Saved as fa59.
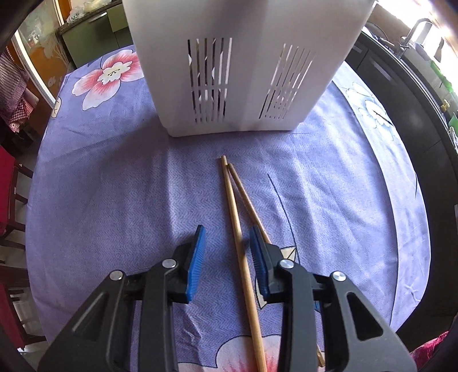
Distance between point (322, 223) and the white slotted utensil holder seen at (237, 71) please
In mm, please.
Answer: Approximately 138 mm.
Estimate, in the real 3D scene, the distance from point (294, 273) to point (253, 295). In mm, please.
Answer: Approximately 63 mm.
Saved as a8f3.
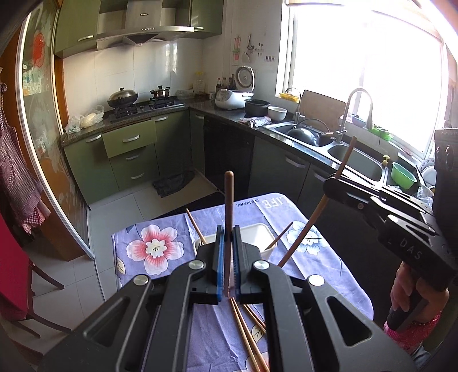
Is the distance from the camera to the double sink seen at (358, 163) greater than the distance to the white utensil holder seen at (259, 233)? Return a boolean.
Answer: True
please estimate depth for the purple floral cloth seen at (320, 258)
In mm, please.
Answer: Approximately 442 mm.
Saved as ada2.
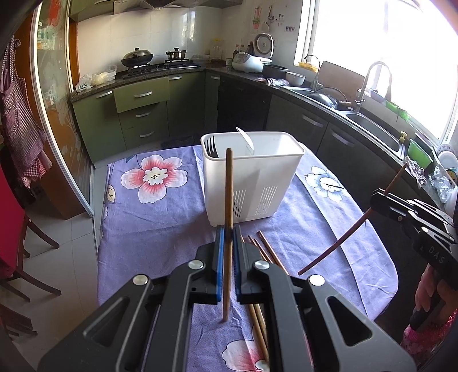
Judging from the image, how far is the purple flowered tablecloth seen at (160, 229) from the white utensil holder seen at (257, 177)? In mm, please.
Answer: Approximately 201 mm.
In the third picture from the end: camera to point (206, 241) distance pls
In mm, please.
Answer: Approximately 127 mm.
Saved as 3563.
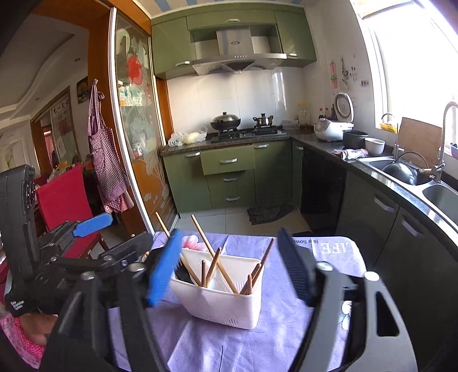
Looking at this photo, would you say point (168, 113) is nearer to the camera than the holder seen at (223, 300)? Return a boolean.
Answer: False
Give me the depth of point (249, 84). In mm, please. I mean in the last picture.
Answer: Approximately 1873 mm.
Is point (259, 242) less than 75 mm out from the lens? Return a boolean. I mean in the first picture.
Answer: False
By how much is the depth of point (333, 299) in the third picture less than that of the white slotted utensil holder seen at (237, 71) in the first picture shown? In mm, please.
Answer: 41 mm.
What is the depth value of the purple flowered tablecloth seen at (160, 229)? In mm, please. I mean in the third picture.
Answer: Approximately 307 mm.
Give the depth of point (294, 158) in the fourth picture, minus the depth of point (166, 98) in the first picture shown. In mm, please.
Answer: 1480 mm.
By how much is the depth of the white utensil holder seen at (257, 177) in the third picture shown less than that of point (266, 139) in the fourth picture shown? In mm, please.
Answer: 1343 mm.
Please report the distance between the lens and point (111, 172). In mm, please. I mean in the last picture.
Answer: Approximately 1054 mm.
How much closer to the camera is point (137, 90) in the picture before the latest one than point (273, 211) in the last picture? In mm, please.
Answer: 738 mm.
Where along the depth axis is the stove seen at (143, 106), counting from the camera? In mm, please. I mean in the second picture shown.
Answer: Approximately 1559 mm.
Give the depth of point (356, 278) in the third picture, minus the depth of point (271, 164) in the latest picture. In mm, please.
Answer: -1438 mm.
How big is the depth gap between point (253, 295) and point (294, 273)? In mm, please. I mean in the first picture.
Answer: Approximately 45 mm.
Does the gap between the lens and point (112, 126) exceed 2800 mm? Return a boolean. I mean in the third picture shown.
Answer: False
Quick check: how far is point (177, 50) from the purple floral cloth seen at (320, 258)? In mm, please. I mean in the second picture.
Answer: Approximately 2394 mm.
